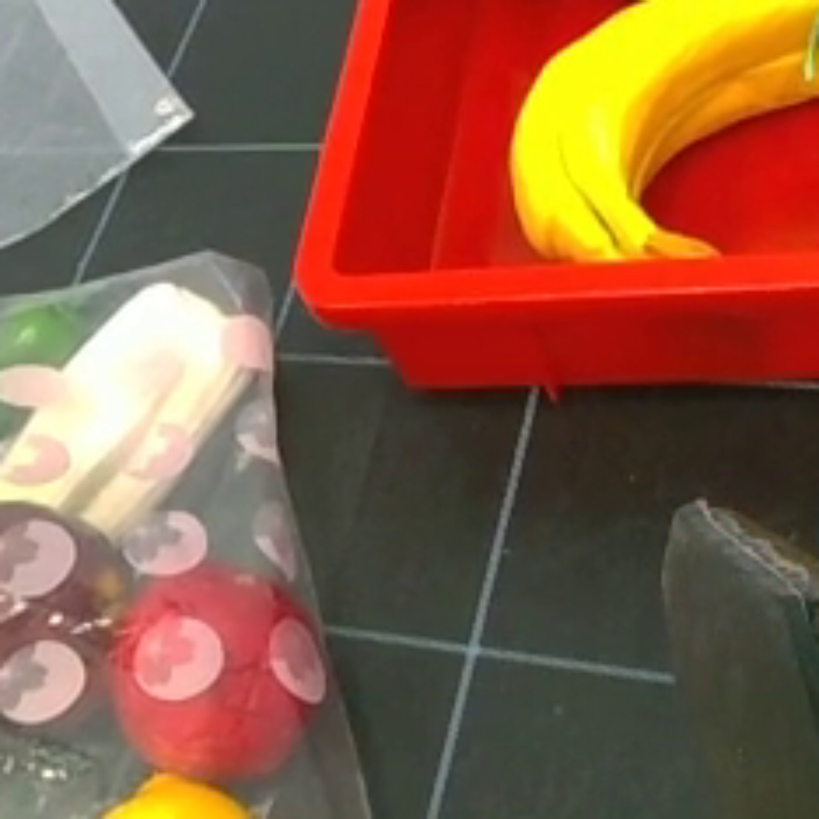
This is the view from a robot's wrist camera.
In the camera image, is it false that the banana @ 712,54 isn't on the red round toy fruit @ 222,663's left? no
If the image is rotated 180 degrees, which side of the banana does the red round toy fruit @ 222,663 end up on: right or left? right
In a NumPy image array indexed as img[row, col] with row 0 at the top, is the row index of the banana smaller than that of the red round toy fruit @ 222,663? yes
